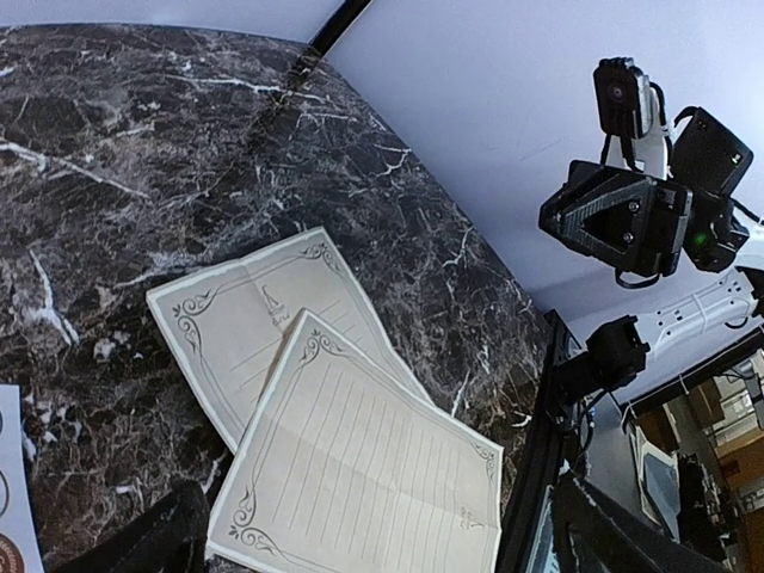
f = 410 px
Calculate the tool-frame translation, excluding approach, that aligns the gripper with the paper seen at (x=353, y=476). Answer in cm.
left by 1.6 and down by 14.7
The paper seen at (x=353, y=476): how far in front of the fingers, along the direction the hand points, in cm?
13.2
